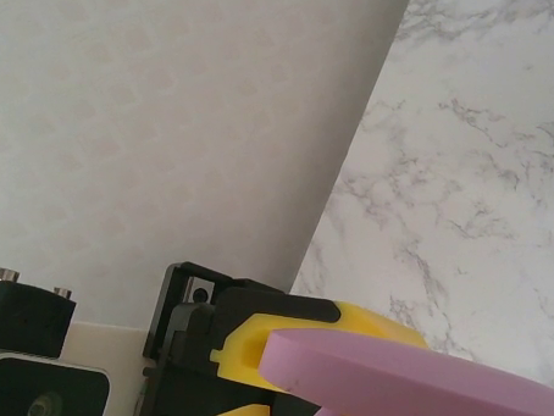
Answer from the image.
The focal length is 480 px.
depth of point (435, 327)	47.0 centimeters.
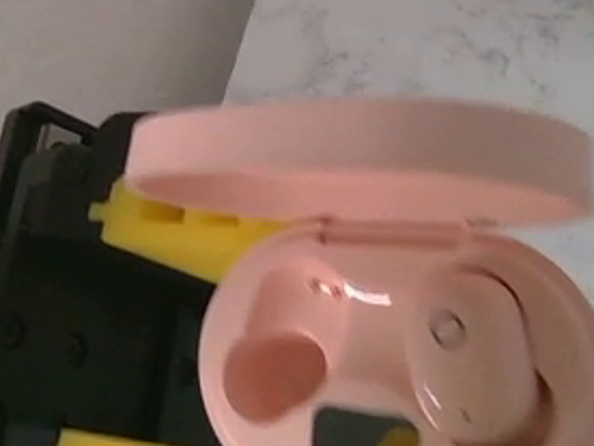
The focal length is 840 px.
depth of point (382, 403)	11.9 centimeters.
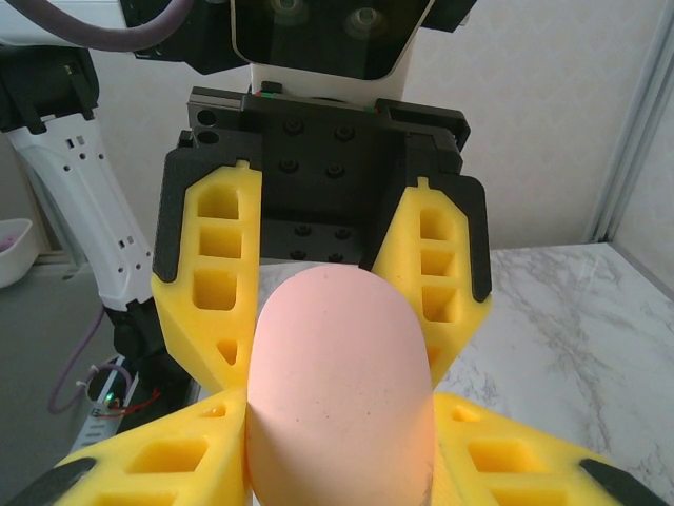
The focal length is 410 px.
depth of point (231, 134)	12.5 centimeters.
